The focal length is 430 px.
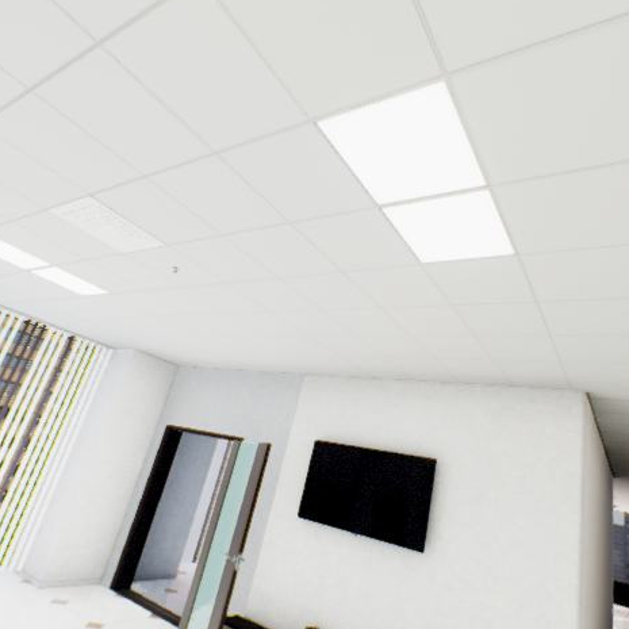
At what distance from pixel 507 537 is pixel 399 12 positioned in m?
3.74

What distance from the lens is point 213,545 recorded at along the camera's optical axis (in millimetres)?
4889

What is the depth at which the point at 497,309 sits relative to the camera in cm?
250

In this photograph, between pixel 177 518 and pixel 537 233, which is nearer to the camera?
pixel 537 233

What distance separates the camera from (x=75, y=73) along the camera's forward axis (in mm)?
1671

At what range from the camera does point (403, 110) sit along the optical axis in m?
1.40

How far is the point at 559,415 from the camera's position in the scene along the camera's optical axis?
3.53m

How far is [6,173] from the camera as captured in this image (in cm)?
251

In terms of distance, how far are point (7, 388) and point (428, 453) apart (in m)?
74.7

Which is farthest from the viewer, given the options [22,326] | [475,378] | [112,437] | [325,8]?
[22,326]

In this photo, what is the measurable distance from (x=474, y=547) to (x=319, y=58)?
376cm

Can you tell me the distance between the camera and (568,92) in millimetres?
1176

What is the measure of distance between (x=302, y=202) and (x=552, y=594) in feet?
11.2

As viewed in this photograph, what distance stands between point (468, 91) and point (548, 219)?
27.4 inches

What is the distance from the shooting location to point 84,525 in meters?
5.81

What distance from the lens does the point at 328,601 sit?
160 inches

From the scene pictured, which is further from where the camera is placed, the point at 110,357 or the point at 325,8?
the point at 110,357

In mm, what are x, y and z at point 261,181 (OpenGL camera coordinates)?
(-220, 581, -1964)

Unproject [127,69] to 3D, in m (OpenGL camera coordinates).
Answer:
(-0.62, 0.83, -1.58)

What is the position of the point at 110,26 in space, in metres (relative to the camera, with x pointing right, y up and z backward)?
(-0.62, 0.88, -1.44)

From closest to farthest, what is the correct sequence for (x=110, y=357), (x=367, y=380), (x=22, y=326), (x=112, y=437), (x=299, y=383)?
(x=367, y=380)
(x=299, y=383)
(x=112, y=437)
(x=110, y=357)
(x=22, y=326)

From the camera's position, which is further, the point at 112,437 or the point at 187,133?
the point at 112,437

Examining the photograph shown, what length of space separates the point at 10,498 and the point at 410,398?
77.4m
